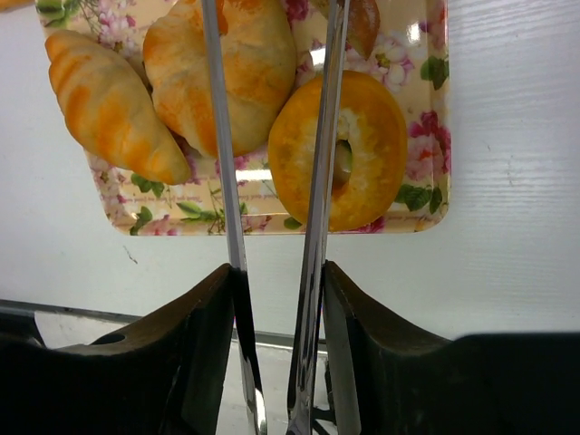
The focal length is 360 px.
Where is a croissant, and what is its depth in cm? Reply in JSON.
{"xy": [109, 104], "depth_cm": 22.8}
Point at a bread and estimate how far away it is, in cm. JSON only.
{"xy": [364, 20], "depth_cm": 20.6}
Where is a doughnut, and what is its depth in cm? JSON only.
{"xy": [372, 145], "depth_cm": 20.1}
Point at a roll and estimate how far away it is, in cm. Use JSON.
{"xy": [262, 72], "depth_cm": 20.4}
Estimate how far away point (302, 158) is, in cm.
21.4
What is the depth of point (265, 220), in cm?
28.2
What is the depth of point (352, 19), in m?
0.205
